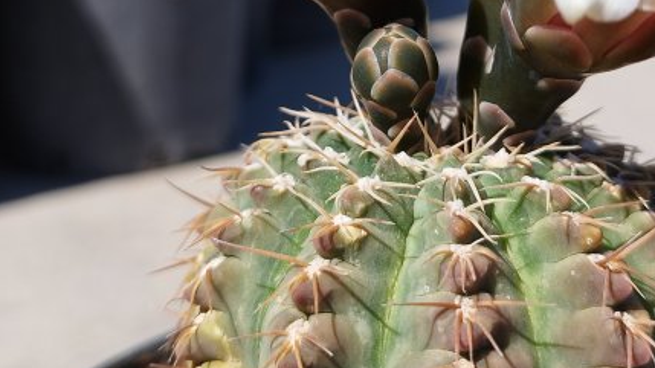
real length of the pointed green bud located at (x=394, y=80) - 1.3 centimetres.
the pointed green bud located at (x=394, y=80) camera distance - 18.4 centimetres.
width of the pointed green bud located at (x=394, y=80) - 0.9 centimetres.
